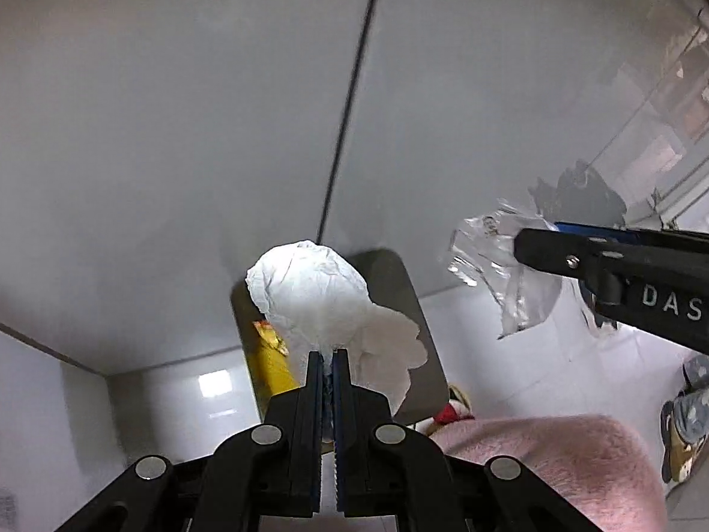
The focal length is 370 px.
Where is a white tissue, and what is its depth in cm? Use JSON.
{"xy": [306, 290], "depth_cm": 13.5}
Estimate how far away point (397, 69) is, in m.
0.191
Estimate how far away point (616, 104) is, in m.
0.268
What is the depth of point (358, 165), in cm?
27.0
